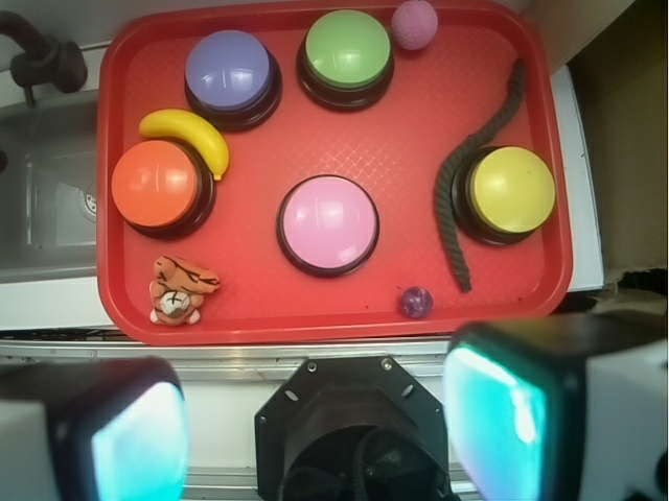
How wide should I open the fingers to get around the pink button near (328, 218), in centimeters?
Around 7.9 cm across.
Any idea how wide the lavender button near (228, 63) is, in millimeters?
It's about 71 mm across.
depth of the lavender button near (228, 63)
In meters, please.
Somewhere near 0.281 m.
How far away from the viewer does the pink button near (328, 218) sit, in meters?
About 0.272 m.
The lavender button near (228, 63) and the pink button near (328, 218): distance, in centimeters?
Straight line: 15.6 cm.
